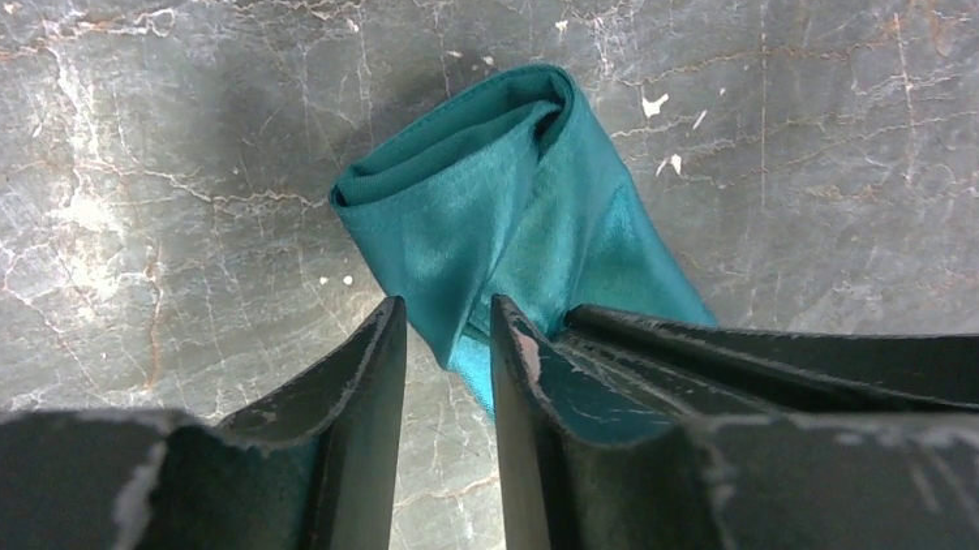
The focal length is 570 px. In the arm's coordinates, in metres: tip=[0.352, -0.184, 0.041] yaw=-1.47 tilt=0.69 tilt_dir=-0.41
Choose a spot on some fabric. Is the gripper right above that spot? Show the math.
Fabric: pixel (488, 207)
Where the gripper would land: (446, 309)
Offset right in the picture ≈ 0.010 m
Offset up in the picture ≈ 0.027 m
Picture right, in the arm's axes = (cos(yaw), sin(yaw)) = (cos(-1.47), sin(-1.47)) = (0.101, -0.995)
Picture up, in the arm's axes = (-sin(yaw), cos(yaw)) = (0.995, 0.101)
Move = offset right * picture right + offset up * picture up = 0.010 * (0.101, -0.995) + 0.027 * (0.995, 0.101) = (0.028, -0.007) m
New position = tip + move = (0.352, -0.184) + (0.028, -0.007) = (0.380, -0.191) m
Length of the move = sqrt(0.028^2 + (-0.007)^2) = 0.029 m
Lined up (within 0.02 m)? 0.029 >= 0.02, so no
